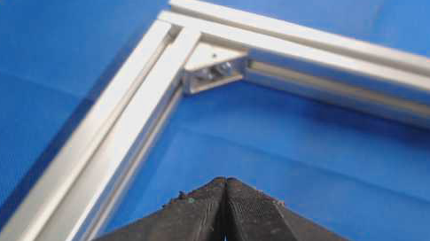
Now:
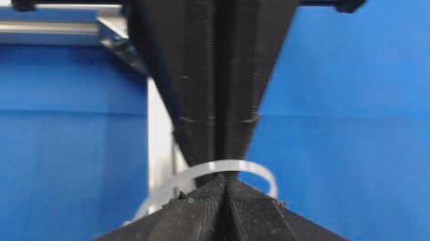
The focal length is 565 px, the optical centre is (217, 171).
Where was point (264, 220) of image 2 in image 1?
on the gripper
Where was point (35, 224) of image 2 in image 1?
out of view
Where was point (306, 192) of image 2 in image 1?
out of view
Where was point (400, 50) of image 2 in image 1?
out of view
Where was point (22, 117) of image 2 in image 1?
out of view
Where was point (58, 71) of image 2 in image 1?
out of view
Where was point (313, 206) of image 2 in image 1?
out of view
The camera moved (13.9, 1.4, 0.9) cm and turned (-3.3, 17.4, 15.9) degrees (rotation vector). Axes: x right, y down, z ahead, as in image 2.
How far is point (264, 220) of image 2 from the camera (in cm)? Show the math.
Match in image 1: it moves with the camera, so can't triangulate
Estimated depth ≈ 10.7 cm
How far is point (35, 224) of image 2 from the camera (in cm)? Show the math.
Match in image 1: out of view, so can't triangulate
Estimated depth ≈ 25.9 cm
